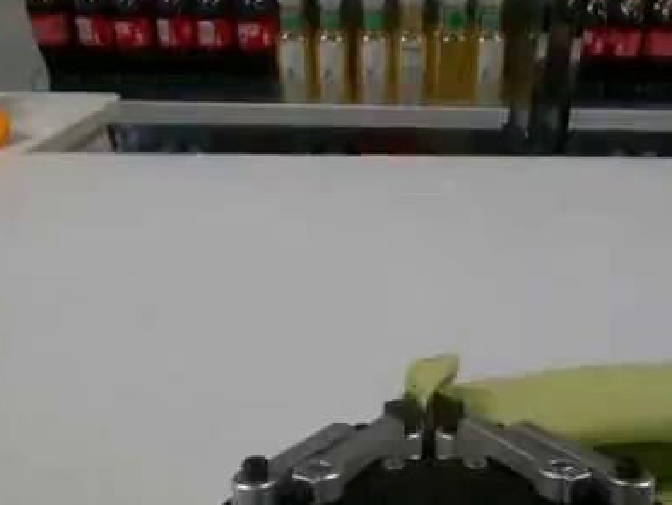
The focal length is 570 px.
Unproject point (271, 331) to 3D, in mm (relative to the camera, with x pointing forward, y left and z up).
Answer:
(316, 35, -44)

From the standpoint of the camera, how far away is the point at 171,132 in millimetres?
1282

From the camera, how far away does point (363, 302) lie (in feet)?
1.121

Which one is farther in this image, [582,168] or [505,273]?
[582,168]

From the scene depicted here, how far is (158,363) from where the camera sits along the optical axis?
0.292m

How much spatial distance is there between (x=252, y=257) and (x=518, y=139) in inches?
30.49

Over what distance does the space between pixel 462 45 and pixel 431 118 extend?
144 mm

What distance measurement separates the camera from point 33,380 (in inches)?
11.11

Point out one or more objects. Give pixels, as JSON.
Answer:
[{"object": "green cloth", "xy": [431, 375]}]

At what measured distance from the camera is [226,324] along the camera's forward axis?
32.2 centimetres

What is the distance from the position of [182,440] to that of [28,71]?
1.082 meters

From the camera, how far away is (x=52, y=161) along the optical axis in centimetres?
57.6

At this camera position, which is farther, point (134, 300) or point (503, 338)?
point (134, 300)

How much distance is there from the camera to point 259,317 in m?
0.328

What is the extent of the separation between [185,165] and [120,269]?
20.7cm

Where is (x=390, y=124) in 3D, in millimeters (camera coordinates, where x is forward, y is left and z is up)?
(1063, -105, 241)

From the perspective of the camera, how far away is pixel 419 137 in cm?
123.0
